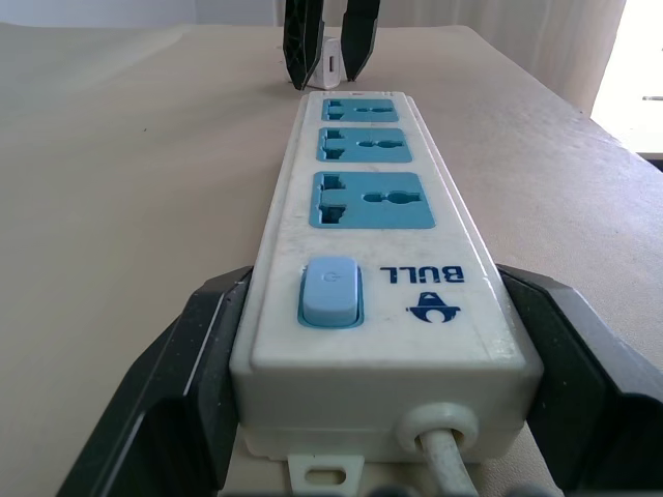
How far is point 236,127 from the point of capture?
257 mm

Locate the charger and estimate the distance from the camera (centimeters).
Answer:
(329, 64), 31.6 centimeters

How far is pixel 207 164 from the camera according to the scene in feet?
0.702

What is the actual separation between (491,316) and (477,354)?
0.036ft

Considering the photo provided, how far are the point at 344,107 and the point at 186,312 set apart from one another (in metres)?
0.148

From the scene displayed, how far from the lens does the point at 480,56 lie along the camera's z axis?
0.425 metres

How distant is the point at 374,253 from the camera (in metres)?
0.098

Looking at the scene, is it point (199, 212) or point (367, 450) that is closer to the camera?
point (367, 450)

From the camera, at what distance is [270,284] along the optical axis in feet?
0.291

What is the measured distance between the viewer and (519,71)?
37.4 centimetres

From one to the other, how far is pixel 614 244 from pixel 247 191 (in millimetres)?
157

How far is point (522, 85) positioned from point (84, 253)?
0.342m

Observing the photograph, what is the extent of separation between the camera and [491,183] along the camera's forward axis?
0.198 meters

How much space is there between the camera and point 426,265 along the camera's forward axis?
0.307 feet

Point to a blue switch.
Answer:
[329, 293]

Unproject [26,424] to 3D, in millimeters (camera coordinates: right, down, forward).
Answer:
(-72, 41, 94)

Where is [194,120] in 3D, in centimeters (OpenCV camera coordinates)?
(-9.3, -8.5, 26.9)

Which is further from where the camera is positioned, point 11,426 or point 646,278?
point 646,278

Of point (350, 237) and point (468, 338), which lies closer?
point (468, 338)
